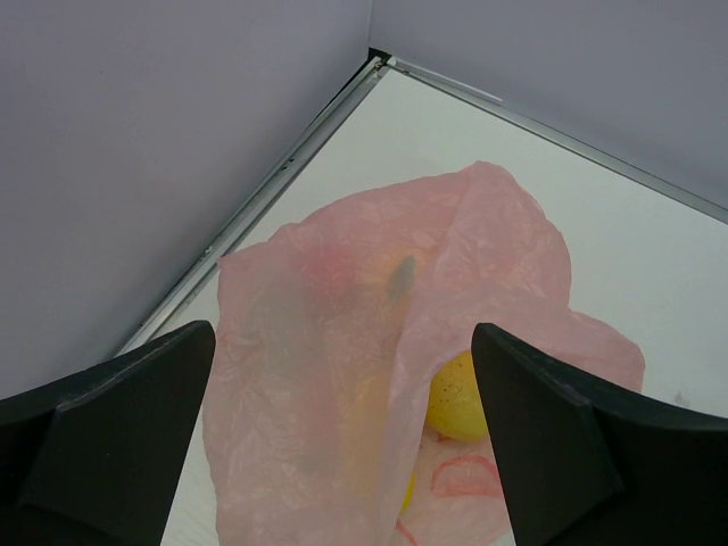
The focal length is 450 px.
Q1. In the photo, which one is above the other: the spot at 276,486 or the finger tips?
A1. The finger tips

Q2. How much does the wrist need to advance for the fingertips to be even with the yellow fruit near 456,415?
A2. 6.0 centimetres

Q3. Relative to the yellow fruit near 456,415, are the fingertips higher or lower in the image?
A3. Higher

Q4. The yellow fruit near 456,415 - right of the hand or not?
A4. Yes

